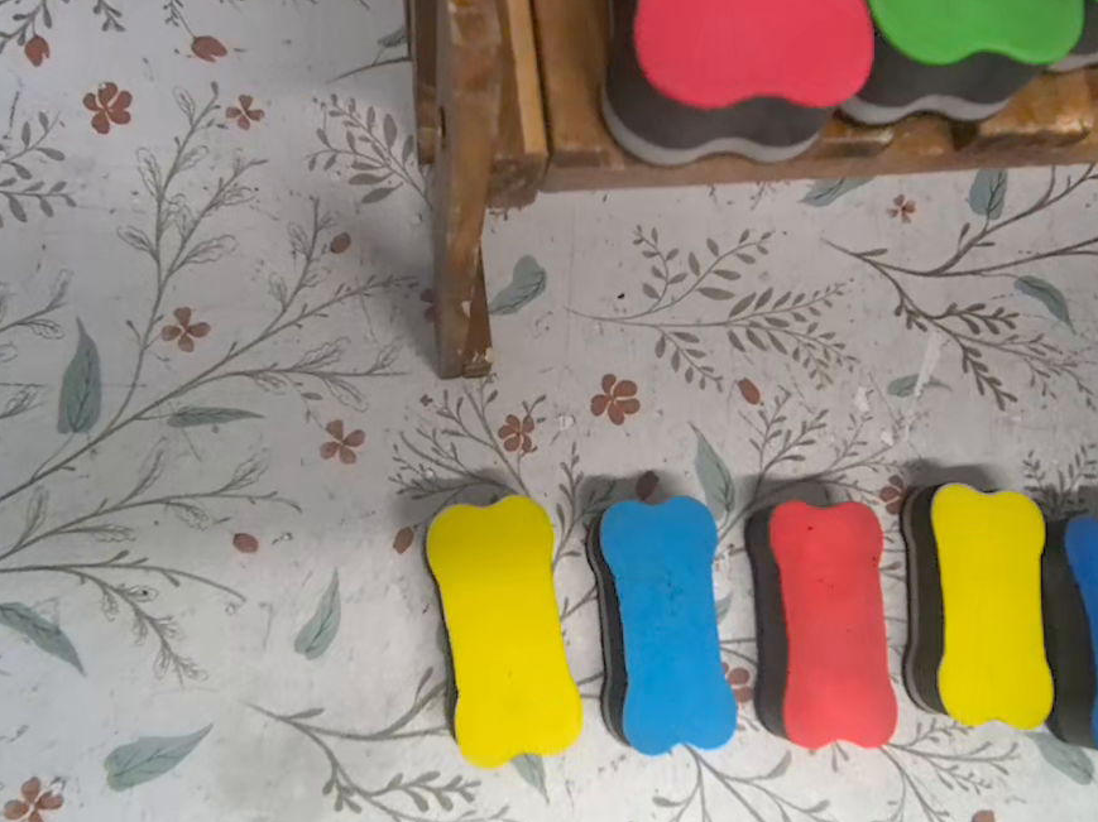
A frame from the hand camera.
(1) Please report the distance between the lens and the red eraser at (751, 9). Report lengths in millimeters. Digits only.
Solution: 126
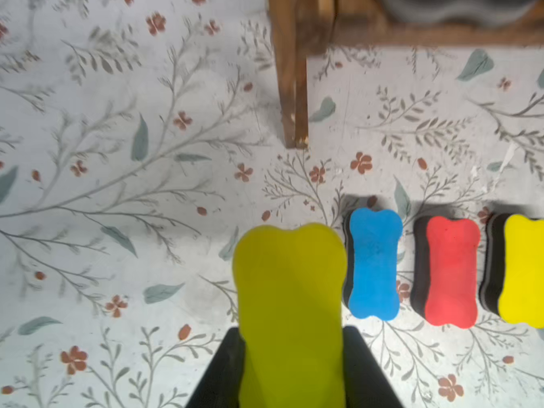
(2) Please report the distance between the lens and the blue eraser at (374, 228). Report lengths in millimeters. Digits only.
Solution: 189
